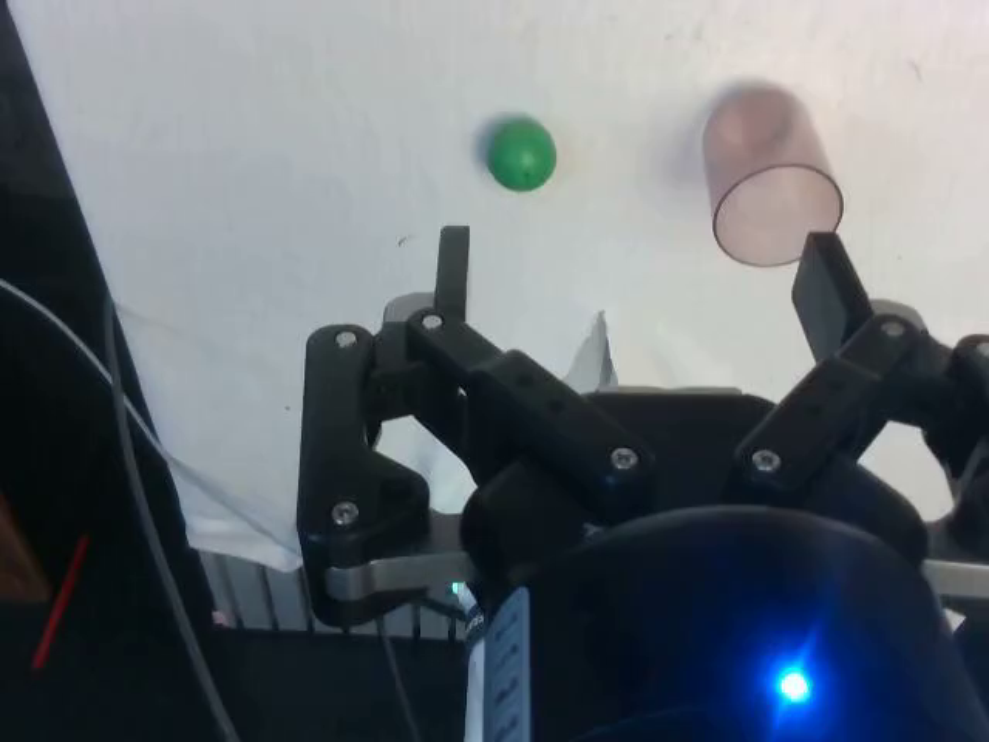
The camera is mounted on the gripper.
<question>If the camera pans right, does the translucent pink cup leave the frame earlier or later than whatever is at the centre right now?</question>
<answer>later</answer>
<question>If objects are stored in an array ordered by image column, with index 0 at the left, which gets the last index: the translucent pink cup or the green ball?</question>
<answer>the translucent pink cup</answer>
